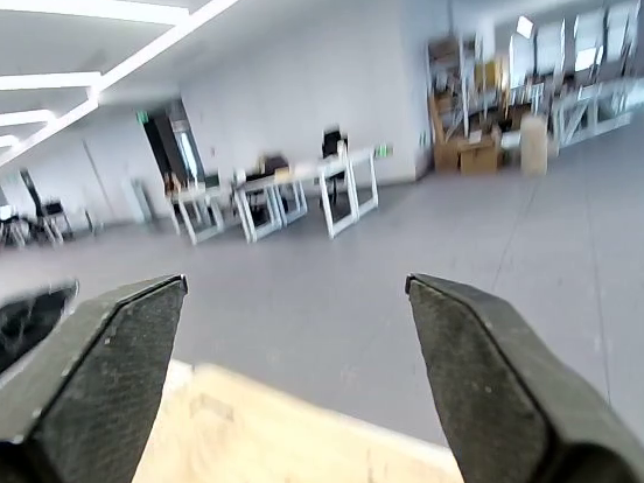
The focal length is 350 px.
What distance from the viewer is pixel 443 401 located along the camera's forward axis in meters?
0.08

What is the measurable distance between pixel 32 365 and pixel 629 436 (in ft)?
0.29

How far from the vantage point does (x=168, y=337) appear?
0.09m

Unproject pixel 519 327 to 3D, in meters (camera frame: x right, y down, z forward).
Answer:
(0.036, 0.016, 0.066)

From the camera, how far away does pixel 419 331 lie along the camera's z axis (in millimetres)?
96

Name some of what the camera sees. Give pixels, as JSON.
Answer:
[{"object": "seat board", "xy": [279, 450]}]

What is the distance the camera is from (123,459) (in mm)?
62

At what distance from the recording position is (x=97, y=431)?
0.06m

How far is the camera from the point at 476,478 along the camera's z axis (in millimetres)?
66

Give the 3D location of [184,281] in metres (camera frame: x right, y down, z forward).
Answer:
(-0.040, 0.012, 0.101)

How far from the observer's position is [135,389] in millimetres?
68

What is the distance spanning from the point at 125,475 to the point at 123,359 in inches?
0.88

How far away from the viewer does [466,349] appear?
70 mm

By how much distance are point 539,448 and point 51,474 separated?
7.3 centimetres

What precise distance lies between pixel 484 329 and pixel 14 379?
80mm
